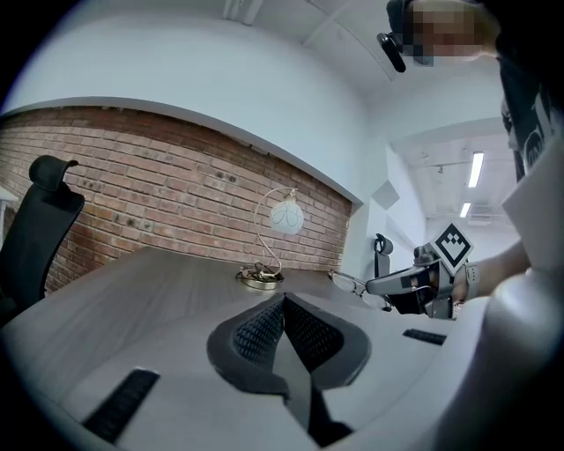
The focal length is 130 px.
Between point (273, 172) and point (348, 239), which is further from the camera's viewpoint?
point (348, 239)

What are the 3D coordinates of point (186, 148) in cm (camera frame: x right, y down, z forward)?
(-50.7, -41.7, 56.3)

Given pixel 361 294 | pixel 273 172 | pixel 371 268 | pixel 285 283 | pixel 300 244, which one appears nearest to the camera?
pixel 361 294

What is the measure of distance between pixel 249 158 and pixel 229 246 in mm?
531

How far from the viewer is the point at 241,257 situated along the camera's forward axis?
73.4 cm

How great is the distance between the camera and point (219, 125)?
1.816 feet

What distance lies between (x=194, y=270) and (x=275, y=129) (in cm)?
81.6

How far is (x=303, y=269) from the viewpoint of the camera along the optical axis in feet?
3.070

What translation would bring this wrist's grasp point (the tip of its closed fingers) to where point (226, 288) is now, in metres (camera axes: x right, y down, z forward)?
(-0.182, 0.148, 0.278)

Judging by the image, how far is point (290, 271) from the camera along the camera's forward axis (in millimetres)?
802

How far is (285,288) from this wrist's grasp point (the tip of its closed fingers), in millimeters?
449

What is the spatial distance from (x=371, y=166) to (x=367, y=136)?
0.452 m

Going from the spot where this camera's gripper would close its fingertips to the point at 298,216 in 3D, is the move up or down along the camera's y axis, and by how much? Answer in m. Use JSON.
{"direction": "up", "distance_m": 0.089}

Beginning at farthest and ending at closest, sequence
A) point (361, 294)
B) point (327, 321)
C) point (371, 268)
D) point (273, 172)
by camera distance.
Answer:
point (371, 268)
point (273, 172)
point (361, 294)
point (327, 321)

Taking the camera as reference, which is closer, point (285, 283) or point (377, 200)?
point (285, 283)

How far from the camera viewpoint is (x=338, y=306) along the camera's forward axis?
0.426 metres

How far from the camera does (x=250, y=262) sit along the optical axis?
2.490 feet

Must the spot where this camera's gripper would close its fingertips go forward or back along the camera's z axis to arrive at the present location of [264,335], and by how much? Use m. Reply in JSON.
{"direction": "back", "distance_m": 0.033}

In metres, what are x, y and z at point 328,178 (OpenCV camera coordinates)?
(0.332, -0.337, 0.878)

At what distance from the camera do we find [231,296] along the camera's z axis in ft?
1.147

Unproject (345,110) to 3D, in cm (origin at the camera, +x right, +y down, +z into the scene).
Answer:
(64.9, -116.2, 100.3)

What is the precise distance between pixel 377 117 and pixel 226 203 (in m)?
1.882

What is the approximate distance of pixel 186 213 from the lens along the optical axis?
0.588 m

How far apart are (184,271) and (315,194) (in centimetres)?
93.4

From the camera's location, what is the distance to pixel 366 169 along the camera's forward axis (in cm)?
109.8

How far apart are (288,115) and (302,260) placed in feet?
3.244

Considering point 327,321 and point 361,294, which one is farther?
point 361,294
